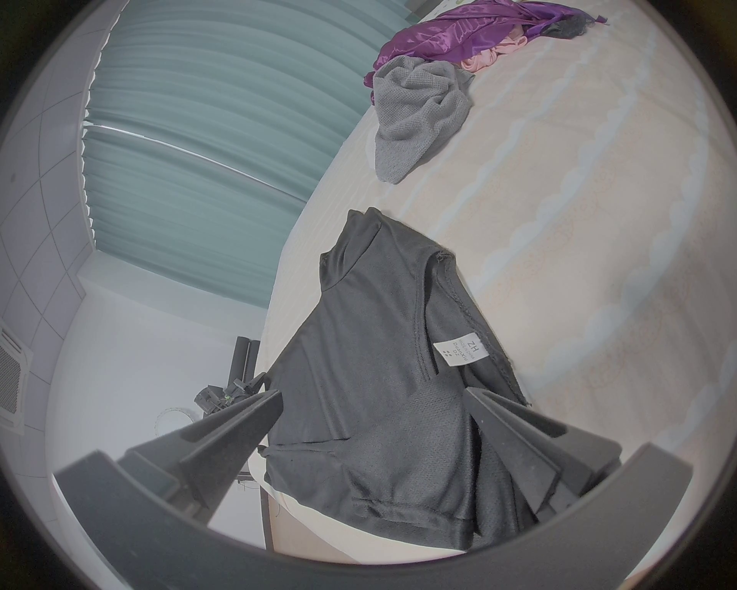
> Distance of point (302, 272) from camera < 54 inches?
yep
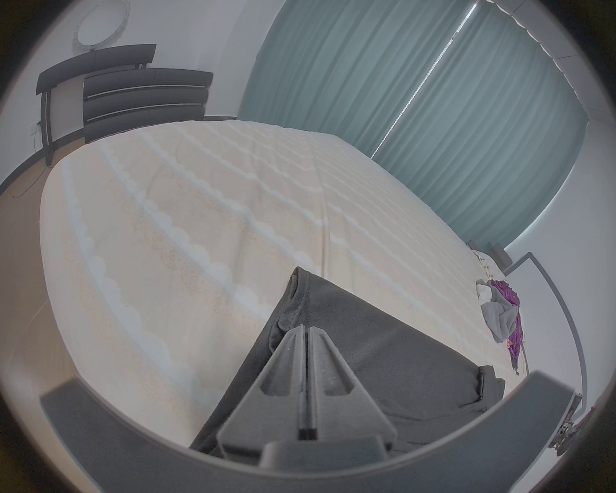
> Distance of point (355, 168) from camera < 30 inches?
yep
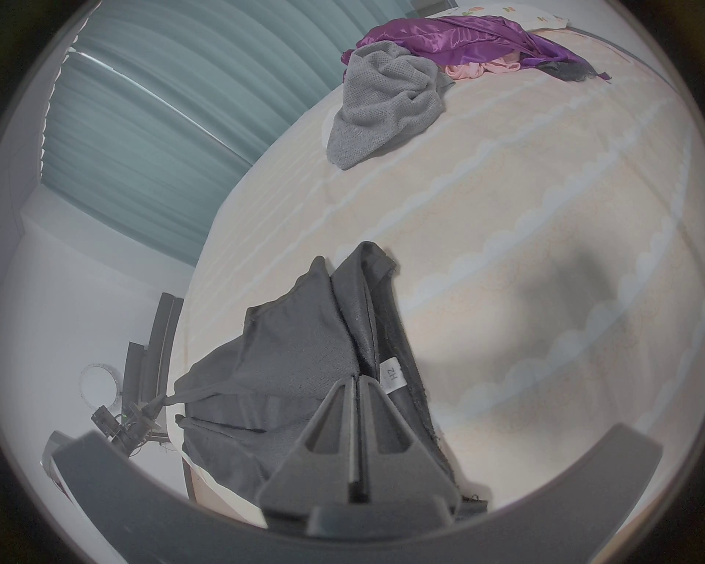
> Distance of point (388, 266) from camera < 3 inches?
nope
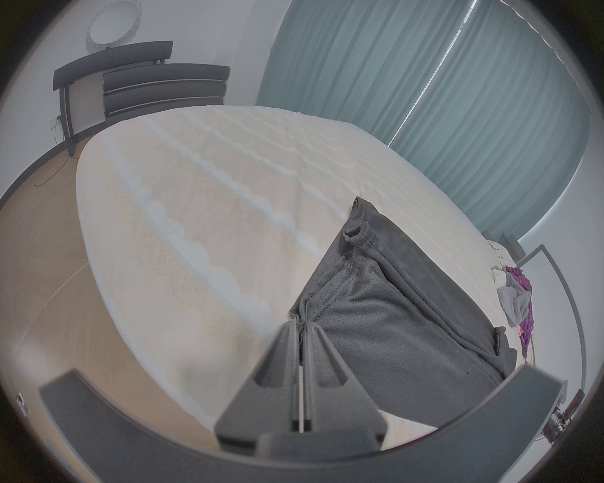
> Distance of point (333, 297) from camera < 3 inches?
nope
